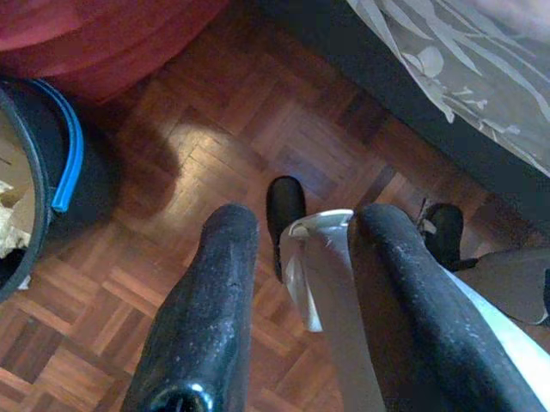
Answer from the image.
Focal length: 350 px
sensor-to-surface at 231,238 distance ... 7.8 cm
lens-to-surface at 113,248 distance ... 62.4 cm
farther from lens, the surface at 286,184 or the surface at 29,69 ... the surface at 286,184
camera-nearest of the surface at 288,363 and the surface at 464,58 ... the surface at 464,58
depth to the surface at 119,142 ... 59.6 cm
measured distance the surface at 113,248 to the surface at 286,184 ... 33.5 cm
